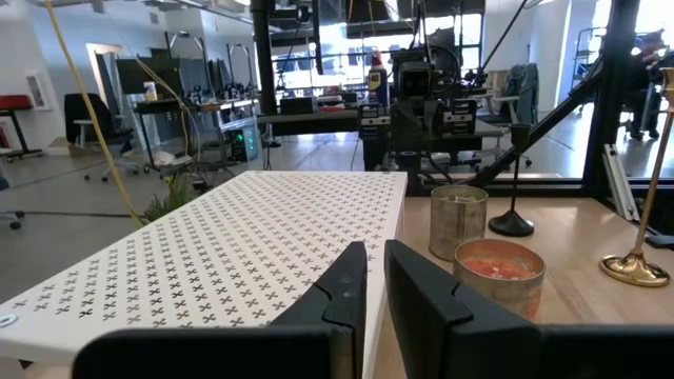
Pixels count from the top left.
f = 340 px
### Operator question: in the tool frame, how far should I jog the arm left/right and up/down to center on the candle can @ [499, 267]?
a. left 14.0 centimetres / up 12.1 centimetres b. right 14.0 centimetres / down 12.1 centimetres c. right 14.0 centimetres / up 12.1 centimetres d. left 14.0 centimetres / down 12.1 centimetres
b

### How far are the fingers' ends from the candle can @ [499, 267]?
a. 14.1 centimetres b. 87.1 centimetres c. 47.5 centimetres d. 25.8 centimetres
d

